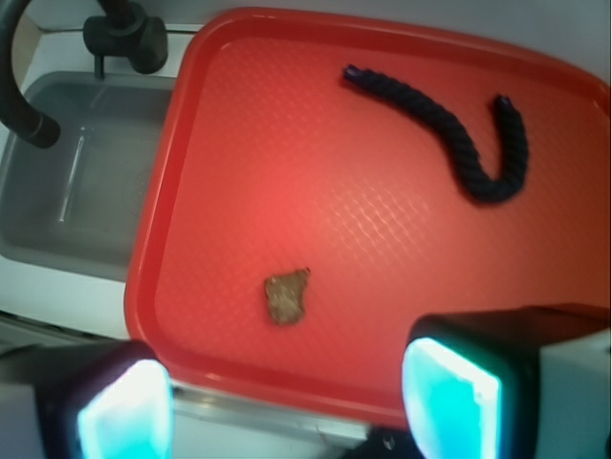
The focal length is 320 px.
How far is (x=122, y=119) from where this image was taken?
0.854ft

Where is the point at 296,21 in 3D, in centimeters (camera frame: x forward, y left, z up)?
(25.1, -0.5, 17.5)

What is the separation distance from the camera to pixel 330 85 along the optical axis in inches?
9.93

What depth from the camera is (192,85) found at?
0.25m

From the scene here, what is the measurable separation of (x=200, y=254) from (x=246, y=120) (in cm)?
11.3

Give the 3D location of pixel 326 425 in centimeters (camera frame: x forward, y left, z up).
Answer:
(22.1, -2.6, -13.7)

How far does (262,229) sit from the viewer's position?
24.0cm

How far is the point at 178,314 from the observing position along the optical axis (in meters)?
0.23

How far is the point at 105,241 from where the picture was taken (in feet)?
0.81

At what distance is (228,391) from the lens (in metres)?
0.21

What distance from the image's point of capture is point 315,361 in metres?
0.23

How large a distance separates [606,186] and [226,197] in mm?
311

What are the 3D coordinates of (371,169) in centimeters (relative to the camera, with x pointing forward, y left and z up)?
(24.2, -6.2, 5.0)

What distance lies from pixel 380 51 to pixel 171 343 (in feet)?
0.93

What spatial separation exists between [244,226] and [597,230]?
0.28 metres

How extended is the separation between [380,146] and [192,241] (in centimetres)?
16.2

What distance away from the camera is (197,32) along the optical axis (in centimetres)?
25.5

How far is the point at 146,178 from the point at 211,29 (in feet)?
0.45
